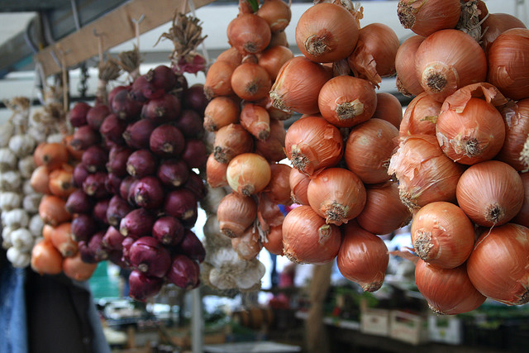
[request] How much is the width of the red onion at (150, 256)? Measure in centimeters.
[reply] ~4.9 cm
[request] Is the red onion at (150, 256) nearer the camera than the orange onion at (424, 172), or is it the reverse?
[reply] The orange onion
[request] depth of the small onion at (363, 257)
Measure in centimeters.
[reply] ~82.8 cm
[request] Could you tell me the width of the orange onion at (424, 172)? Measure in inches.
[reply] ~2.9 in
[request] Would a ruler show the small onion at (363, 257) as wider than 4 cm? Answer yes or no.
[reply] Yes
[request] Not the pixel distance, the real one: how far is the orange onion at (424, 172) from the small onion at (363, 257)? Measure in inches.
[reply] ~5.5 in
